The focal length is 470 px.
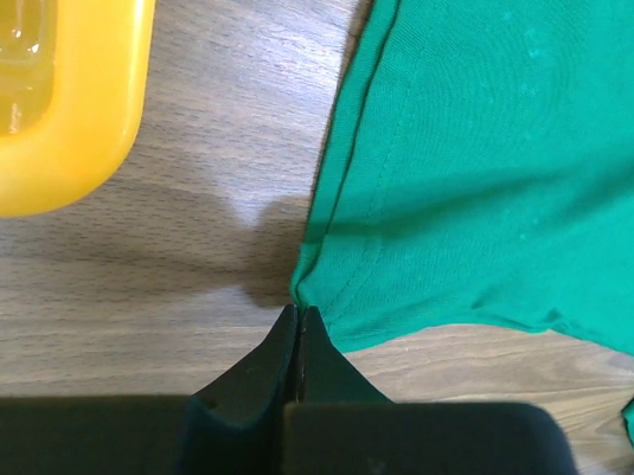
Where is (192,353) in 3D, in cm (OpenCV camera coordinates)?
(-4.4, 4.2, 16.4)

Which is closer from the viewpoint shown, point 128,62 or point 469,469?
point 469,469

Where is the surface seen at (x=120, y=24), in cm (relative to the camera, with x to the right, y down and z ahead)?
(-2.7, -2.9, 6.4)

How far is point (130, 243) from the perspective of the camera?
0.139m

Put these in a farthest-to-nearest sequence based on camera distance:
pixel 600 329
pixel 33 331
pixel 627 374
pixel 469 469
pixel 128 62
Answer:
pixel 627 374 > pixel 600 329 > pixel 33 331 > pixel 128 62 > pixel 469 469

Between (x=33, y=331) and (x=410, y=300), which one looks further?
(x=410, y=300)

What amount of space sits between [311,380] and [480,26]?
0.447 feet

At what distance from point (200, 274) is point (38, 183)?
0.290 feet

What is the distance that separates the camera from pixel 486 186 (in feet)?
0.636

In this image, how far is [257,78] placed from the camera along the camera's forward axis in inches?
5.37

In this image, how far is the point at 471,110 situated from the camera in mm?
173

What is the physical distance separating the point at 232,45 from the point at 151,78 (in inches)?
0.95

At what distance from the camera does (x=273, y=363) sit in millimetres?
95

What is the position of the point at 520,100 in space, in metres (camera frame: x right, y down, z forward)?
(0.079, -0.053, 0.181)

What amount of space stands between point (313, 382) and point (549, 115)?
0.534ft

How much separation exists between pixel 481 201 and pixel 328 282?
74 mm

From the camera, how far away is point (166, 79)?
12.6 centimetres

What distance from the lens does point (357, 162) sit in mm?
161

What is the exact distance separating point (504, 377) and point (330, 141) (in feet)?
0.611

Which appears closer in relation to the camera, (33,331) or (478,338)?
(33,331)

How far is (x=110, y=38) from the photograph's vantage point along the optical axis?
6.4cm

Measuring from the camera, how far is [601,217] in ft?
0.752

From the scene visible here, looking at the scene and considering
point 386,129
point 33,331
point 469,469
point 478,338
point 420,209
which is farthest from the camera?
point 478,338
